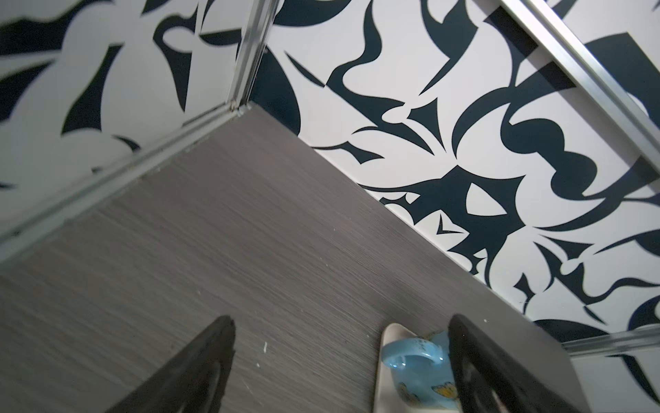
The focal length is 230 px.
- Is it the point at <538, 95> or the blue mug at <418, 372> that's closer to the camera?
= blue mug at <418, 372>
- How far into the scene is the point at <495, 181>, counting from the camera? Measure in centimeters. Roughly is fine.
= 52
- I'd like to know the distance between the blue mug at <418, 372> and the point at <538, 95>. Measure in centimeters. Roughly is fine.
= 47
- How long would a straight line from the point at <570, 267> to the point at <286, 218> be? Measure in centimeters. Roughly is fine.
= 73
- I'm wondering how far the point at <460, 253> is from the point at <495, 181>. Measure in centimeters. Roughly is fine.
= 23
- What's the depth of the point at <605, 125> in this frame? Measure in centimeters. Roughly is fine.
= 41
- how much behind the point at <286, 218> is the point at <460, 253>
Measure in centimeters. Roughly is fine.
= 25
